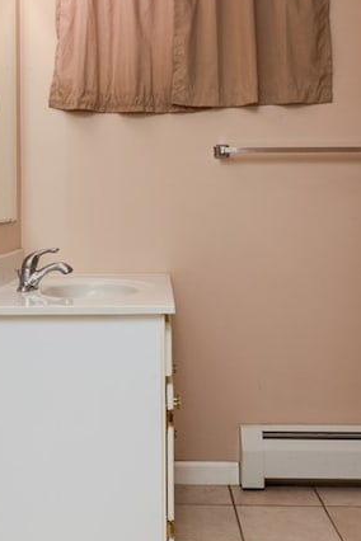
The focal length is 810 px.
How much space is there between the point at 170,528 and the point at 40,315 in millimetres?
660

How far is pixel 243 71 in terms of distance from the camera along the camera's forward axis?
2.95 m

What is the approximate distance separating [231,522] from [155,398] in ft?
2.80

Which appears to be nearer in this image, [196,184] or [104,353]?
[104,353]

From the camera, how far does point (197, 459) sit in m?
3.13

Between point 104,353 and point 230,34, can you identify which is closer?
point 104,353

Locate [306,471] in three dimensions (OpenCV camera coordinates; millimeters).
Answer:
(452, 719, 3056)

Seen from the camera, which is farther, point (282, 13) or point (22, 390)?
point (282, 13)

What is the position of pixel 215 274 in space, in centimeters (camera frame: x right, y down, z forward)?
(13, 1, 309)

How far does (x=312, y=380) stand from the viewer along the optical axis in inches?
124

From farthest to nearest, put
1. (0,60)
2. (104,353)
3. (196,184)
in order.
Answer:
(196,184)
(0,60)
(104,353)

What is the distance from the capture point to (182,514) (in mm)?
2811

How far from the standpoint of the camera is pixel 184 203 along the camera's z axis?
305cm

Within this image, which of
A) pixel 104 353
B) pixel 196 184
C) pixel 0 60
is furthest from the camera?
pixel 196 184

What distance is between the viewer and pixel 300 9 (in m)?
2.94

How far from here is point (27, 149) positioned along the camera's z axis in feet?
9.81

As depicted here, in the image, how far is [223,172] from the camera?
9.98 ft

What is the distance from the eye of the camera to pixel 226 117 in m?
3.01

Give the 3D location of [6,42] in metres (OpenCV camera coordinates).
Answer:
(-0.59, -0.78, 2.67)

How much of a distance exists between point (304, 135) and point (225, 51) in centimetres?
43

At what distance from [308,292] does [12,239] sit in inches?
44.3

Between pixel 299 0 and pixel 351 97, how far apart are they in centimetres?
41

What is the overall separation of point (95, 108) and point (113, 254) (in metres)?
0.55
